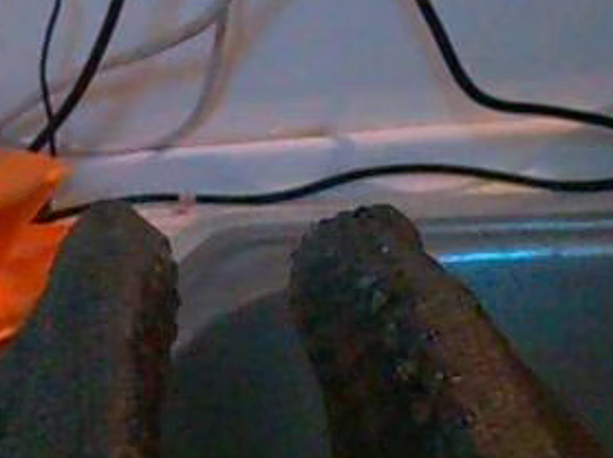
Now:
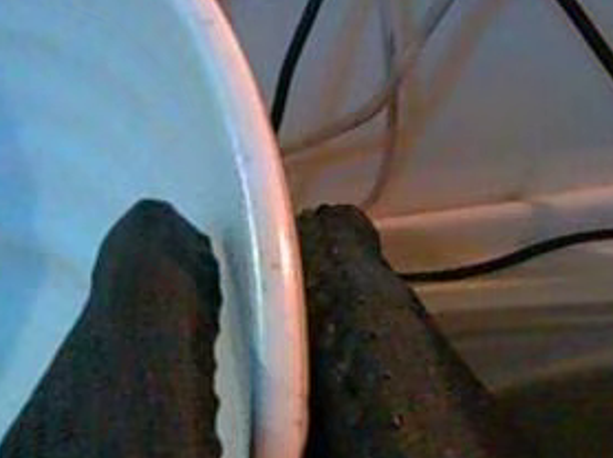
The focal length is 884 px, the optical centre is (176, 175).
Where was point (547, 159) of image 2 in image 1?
[353, 97]
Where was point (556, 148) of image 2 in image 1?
[362, 88]
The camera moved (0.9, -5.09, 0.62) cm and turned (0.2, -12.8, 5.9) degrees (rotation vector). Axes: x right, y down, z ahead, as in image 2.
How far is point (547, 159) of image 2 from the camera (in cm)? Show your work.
Same point in image 1: (353, 97)
Lens distortion: small
With the camera's turn undone = (353, 97) rotated by (-0.2, 12.8, -5.9) degrees = (562, 65)
Parallax in y = 65 − 159 = -94 px
Pixels from centre = 65 − 175 = -110 px
Depth = (focal length × move down − pixels from centre × move ahead) ÷ parallax = (884 × (-5.09) − (-110) × 0.62) ÷ (-94) = (-4499.56 − (-68.2)) ÷ (-94) = -4431.36 ÷ (-94) = 47.1 cm
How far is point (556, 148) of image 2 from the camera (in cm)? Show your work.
Same point in image 1: (362, 88)
Lens distortion: small
With the camera's turn undone = (362, 88) rotated by (-0.2, 12.8, -5.9) degrees = (571, 54)
Parallax in y = 54 − 148 = -94 px
Pixels from centre = 54 − 175 = -121 px
Depth = (focal length × move down − pixels from centre × move ahead) ÷ parallax = (884 × (-5.09) − (-121) × 0.62) ÷ (-94) = (-4499.56 − (-75.02)) ÷ (-94) = -4424.54 ÷ (-94) = 47.1 cm
